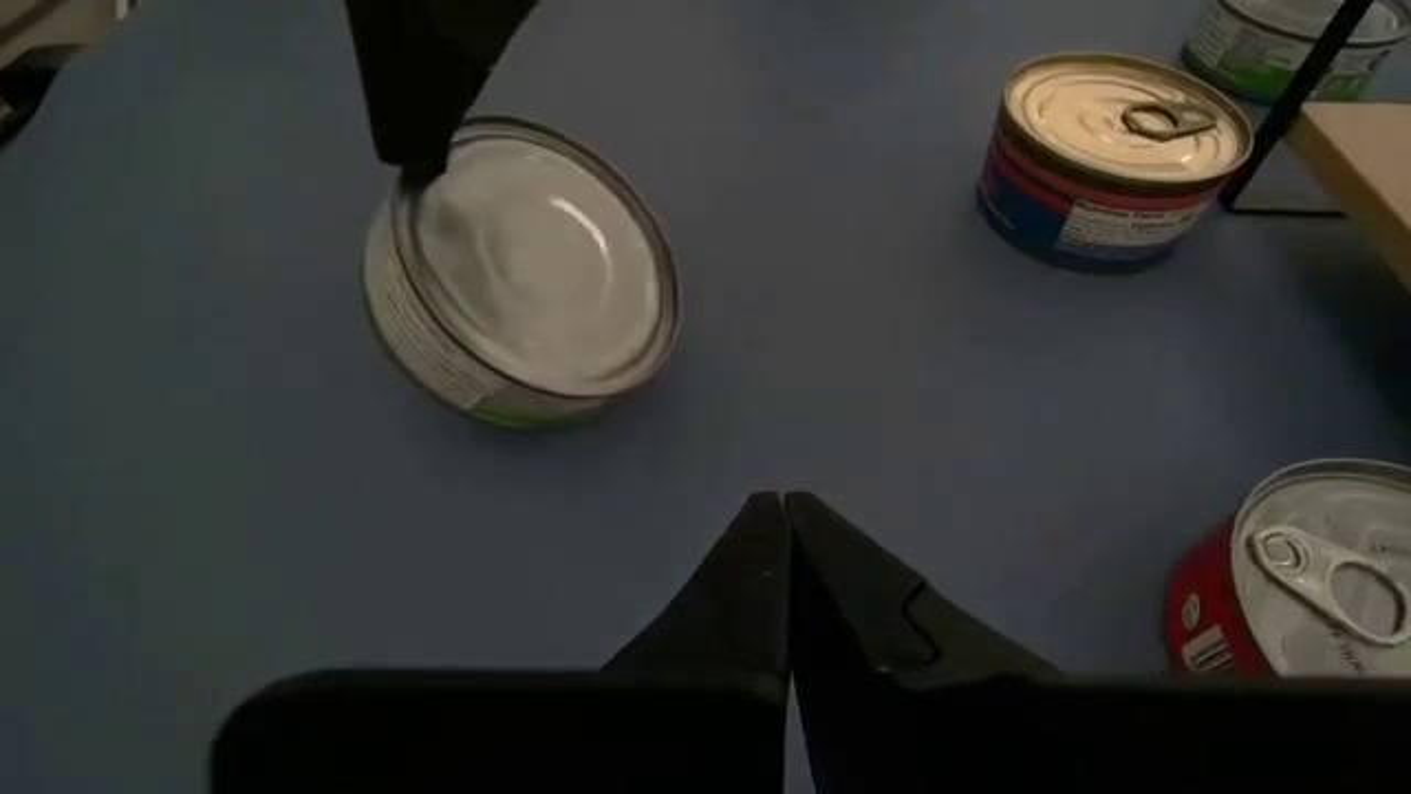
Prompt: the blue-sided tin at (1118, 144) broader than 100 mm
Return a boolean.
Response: False

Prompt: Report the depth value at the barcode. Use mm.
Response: 165

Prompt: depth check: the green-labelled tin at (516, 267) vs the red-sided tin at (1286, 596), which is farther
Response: green-labelled tin

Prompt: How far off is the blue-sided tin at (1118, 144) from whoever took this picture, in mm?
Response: 251

